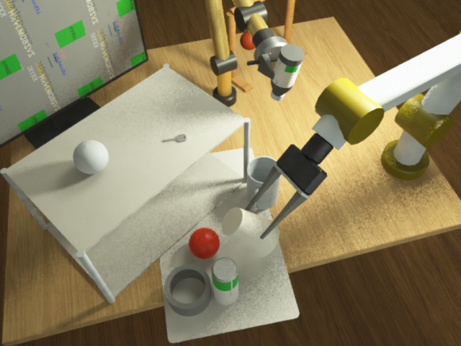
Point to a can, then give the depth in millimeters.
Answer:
(225, 280), 833 millimeters

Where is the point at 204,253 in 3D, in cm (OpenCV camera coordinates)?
(-5.7, 17.9, 96.2)

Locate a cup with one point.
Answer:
(250, 231)

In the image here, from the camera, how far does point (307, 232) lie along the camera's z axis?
1.04 m

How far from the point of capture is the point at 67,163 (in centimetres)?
88.4

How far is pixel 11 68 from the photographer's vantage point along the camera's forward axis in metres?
1.01

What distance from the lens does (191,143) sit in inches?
35.83

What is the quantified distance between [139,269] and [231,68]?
0.59 metres

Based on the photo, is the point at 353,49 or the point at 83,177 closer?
the point at 83,177

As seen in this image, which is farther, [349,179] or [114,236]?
[349,179]

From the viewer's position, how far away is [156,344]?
5.340 feet

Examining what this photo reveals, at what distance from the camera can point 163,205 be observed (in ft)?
3.56

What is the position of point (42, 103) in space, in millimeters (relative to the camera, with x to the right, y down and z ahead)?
(-491, -182, 1132)

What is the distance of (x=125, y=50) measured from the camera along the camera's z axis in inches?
48.40

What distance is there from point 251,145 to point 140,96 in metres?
0.35

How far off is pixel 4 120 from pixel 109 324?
93.9 centimetres

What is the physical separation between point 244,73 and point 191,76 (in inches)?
6.74

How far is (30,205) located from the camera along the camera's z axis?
975 mm

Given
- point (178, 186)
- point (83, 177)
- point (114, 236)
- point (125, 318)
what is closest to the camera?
point (83, 177)
